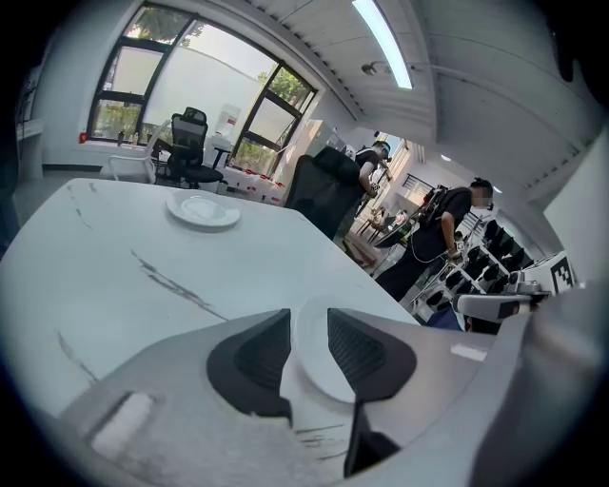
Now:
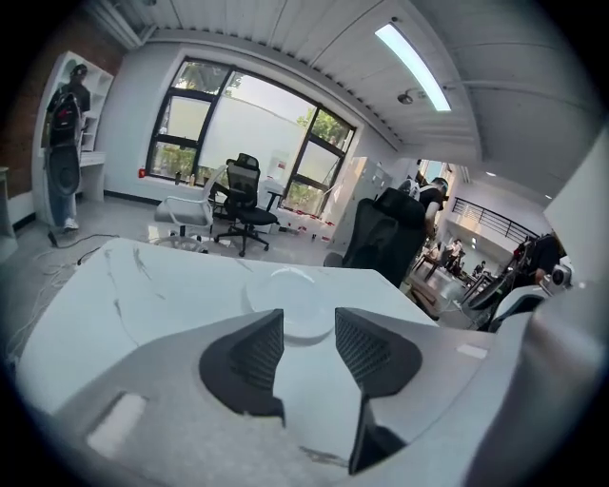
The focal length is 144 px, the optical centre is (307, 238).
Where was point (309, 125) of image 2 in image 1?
[267, 81]
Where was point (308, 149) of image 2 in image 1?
[263, 106]
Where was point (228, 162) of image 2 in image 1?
[174, 116]
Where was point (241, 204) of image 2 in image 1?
[185, 161]
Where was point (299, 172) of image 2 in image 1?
[251, 129]
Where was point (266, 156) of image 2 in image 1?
[216, 111]
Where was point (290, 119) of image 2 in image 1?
[248, 74]
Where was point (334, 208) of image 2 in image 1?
[285, 169]
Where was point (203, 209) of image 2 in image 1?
[145, 167]
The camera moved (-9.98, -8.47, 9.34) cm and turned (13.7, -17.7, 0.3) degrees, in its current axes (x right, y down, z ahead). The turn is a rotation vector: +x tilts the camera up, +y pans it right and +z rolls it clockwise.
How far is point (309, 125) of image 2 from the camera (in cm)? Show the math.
In image 1: (267, 81)
Lens distortion: too large to triangulate
Depth by eye ≈ 228.4 cm
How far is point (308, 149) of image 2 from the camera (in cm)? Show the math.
In image 1: (263, 106)
Lens distortion: too large to triangulate
Depth by eye ≈ 253.6 cm
